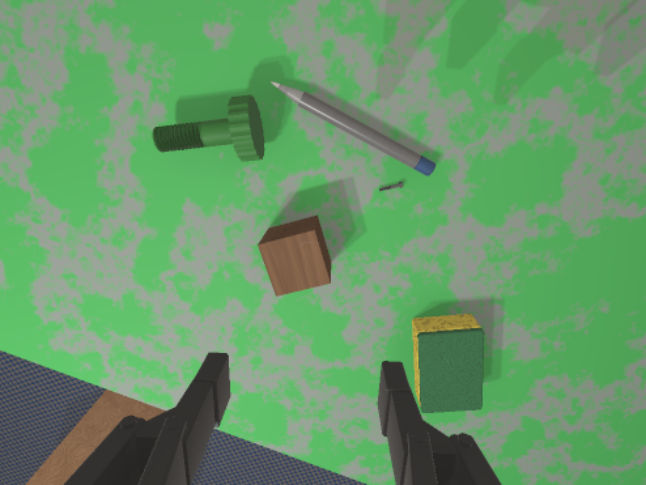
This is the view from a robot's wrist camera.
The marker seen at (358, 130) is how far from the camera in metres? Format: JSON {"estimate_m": 0.286}
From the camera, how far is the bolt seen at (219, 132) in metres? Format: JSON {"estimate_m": 0.270}
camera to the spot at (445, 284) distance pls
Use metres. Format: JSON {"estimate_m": 0.339}
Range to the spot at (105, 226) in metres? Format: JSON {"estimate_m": 0.334}
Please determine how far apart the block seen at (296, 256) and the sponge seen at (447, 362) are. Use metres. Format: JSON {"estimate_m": 0.173}
